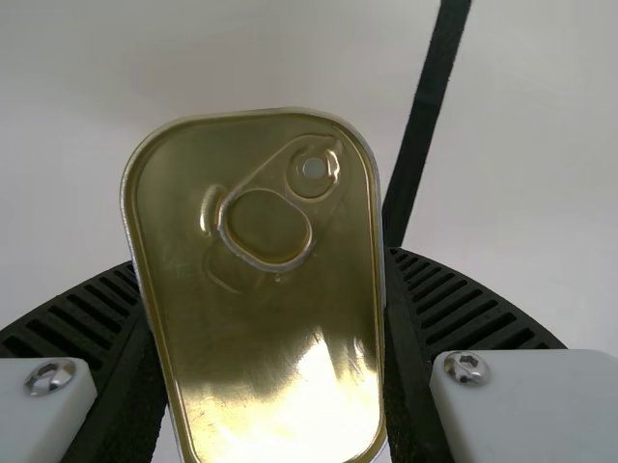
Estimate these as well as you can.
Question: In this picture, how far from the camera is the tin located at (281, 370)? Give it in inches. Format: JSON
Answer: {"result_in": 4}

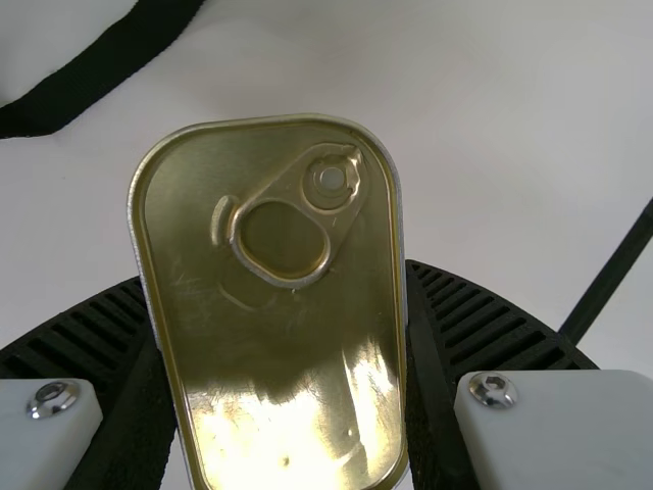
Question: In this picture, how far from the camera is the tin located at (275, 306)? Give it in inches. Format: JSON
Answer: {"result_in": 3}

